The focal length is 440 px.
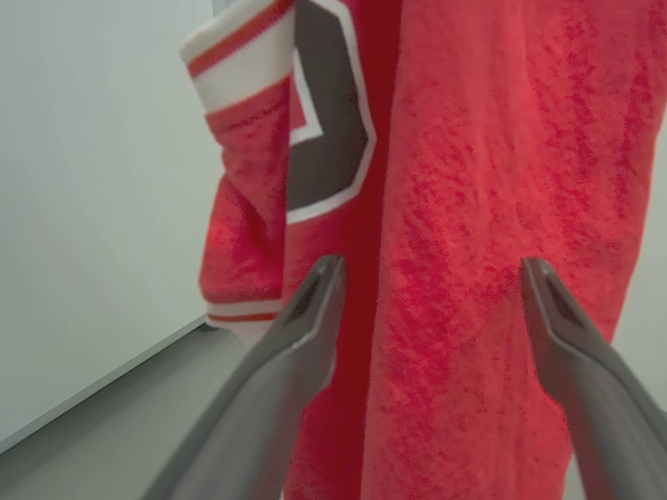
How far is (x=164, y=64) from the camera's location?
639mm

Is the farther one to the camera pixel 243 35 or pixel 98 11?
pixel 98 11

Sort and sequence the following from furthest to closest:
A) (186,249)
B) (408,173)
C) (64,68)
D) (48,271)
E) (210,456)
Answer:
(186,249) > (48,271) > (64,68) > (408,173) > (210,456)

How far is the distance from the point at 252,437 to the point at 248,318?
2.68 inches

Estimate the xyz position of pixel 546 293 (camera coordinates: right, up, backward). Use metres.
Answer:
(0.047, -0.010, -0.091)

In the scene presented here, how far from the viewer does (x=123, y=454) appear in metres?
0.70

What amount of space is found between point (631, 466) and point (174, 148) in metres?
0.72

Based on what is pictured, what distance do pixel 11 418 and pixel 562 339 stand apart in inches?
29.52

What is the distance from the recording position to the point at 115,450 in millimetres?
709

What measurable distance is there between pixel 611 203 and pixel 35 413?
0.76 metres

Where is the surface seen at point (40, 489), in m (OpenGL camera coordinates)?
(-0.392, -0.323, -0.661)

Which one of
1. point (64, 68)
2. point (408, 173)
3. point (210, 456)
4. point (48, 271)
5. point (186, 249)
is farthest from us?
point (186, 249)

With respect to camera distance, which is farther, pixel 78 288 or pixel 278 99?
pixel 78 288

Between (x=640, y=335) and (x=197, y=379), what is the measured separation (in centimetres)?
74.0

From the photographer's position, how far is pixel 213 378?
0.82m

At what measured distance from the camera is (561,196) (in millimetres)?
116

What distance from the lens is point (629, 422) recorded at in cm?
6.1

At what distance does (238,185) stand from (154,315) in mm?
712

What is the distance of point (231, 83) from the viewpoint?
11.4cm

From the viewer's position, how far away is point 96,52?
56.6 centimetres

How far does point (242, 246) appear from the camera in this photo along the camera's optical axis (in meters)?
0.13

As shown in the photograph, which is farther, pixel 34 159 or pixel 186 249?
pixel 186 249

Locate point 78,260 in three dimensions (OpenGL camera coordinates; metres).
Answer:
(-0.333, -0.013, -0.643)
